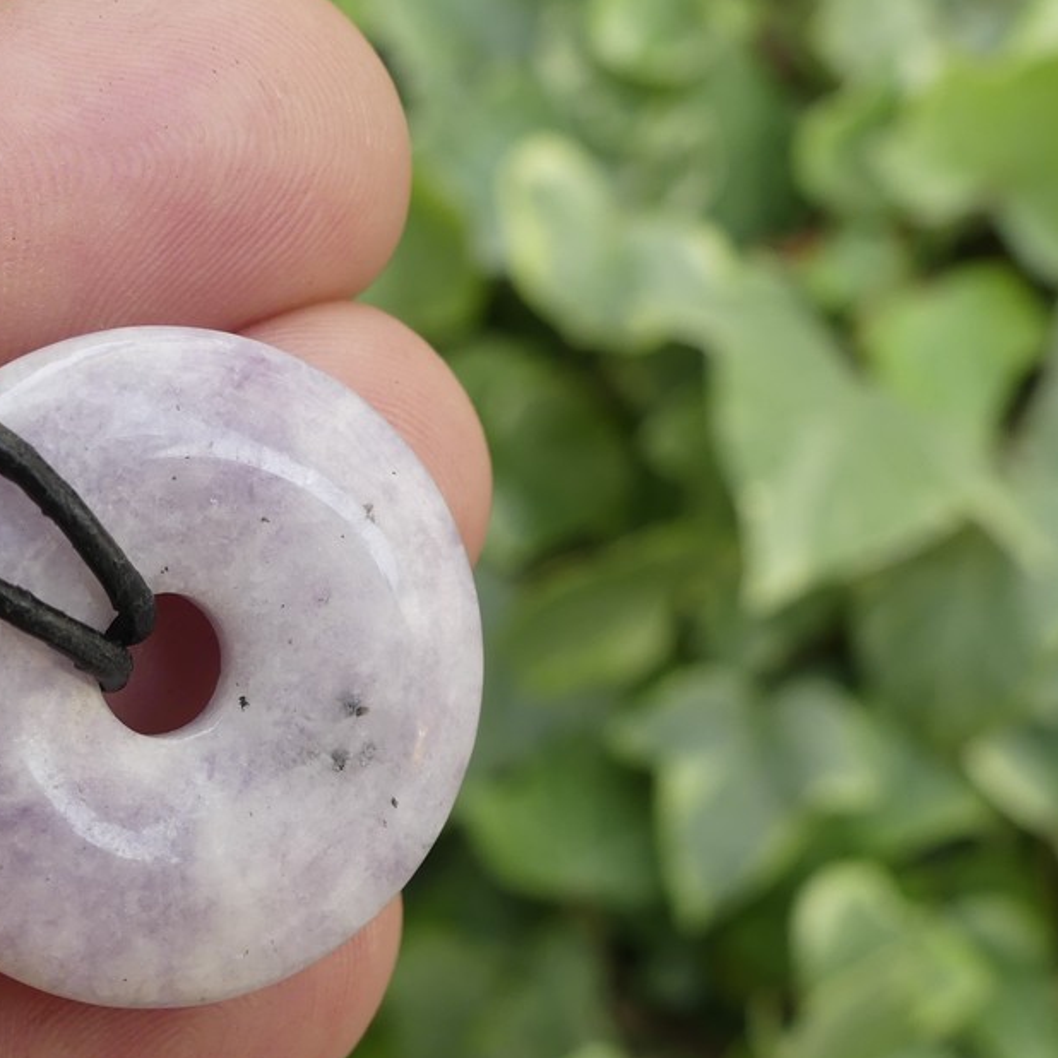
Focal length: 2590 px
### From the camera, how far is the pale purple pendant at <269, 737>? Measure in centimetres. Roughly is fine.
12

